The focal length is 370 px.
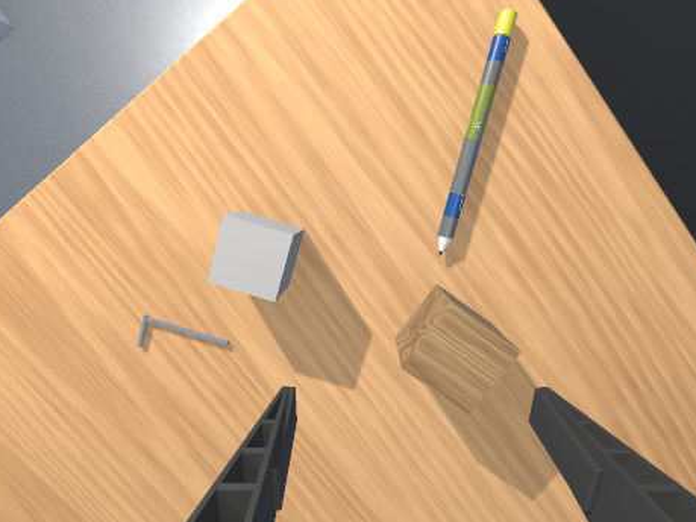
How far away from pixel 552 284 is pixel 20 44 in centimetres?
150.3

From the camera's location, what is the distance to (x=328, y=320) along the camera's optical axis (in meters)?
0.246

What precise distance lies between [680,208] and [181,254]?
939mm

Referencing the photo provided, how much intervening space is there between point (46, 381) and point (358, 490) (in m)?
0.236

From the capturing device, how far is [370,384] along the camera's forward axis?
0.829ft

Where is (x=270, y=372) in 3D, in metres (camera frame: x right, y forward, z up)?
(-0.054, 0.254, -0.077)

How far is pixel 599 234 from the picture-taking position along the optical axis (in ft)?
0.753

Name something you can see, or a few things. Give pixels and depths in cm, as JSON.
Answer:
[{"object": "pen", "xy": [476, 126], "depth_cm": 21.2}, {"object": "hex key", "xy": [176, 328], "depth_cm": 24.8}, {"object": "cube", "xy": [454, 349], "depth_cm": 19.8}]

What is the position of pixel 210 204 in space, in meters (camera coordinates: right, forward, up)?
(-0.089, 0.236, 0.037)

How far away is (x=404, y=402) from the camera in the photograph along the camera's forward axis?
0.254m

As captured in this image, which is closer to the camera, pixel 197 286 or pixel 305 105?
pixel 305 105

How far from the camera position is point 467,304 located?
0.240 meters

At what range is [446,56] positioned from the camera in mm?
216

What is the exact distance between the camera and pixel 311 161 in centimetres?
22.9

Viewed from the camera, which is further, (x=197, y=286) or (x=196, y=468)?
(x=196, y=468)

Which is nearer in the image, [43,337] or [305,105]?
[305,105]

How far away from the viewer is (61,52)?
3.463 feet
